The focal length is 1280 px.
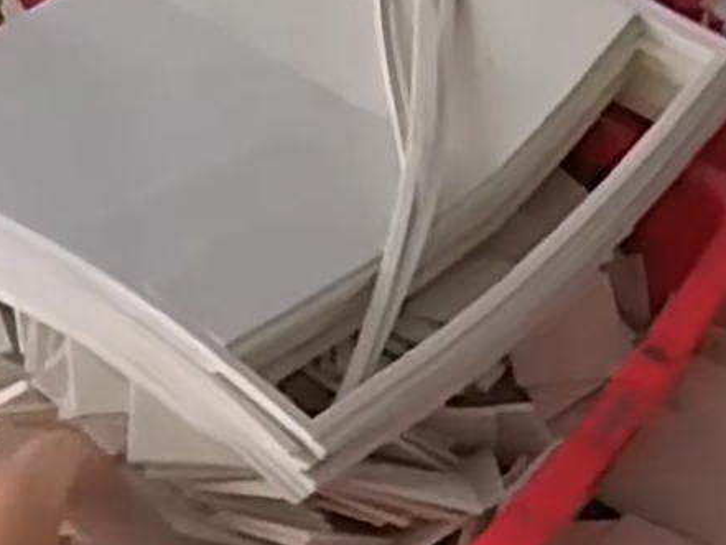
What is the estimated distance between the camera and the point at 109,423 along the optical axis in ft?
1.50

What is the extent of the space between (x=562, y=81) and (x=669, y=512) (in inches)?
7.80

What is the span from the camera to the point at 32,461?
15.69 inches

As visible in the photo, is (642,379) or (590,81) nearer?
(642,379)

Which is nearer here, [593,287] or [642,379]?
[642,379]

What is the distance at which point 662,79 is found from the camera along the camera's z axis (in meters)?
0.57

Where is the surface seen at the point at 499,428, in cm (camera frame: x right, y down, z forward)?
(5.2, 5.9, 49.0)

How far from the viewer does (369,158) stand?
20.19 inches

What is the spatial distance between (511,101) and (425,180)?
0.238 feet

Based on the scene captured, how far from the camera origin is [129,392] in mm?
454

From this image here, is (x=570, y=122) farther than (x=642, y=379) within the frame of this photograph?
Yes

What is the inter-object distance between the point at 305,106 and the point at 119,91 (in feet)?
0.27

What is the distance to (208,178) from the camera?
0.51 metres

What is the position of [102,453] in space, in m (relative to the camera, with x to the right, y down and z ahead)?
(-0.093, 0.065, 0.455)

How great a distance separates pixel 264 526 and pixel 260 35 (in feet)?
0.78

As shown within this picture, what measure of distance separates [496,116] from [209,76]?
0.410 feet

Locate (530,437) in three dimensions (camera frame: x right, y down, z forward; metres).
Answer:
(0.064, 0.064, 0.498)

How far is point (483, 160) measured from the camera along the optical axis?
1.726 feet

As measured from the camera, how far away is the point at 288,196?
0.50m

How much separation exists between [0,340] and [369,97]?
0.601 ft

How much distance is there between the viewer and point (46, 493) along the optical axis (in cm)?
39.8
